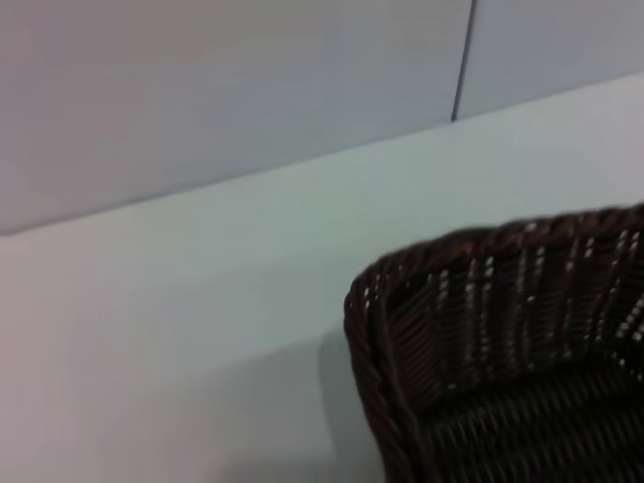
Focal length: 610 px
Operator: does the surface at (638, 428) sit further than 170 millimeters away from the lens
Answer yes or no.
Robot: yes
